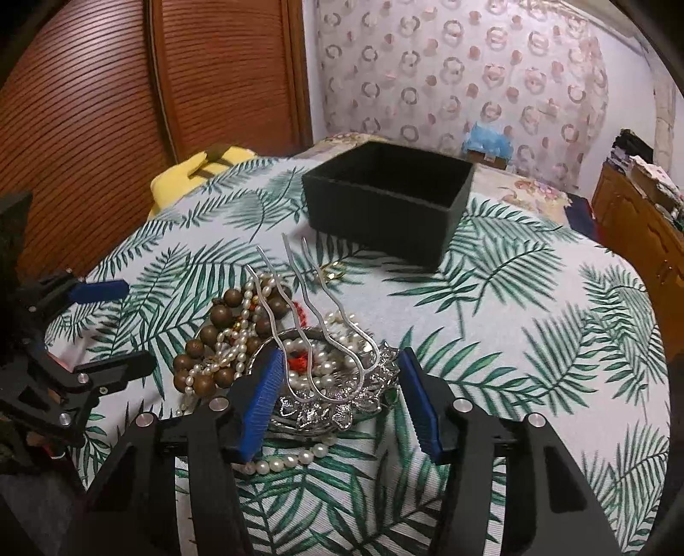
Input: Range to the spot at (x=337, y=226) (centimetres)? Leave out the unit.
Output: 22.8
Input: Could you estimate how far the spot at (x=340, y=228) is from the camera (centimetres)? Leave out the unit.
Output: 22.7
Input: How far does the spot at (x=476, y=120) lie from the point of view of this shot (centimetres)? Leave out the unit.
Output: 145.9
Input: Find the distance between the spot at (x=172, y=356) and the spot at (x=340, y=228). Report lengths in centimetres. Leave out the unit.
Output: 17.3
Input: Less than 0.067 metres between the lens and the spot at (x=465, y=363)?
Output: No
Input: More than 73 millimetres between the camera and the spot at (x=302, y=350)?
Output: Yes
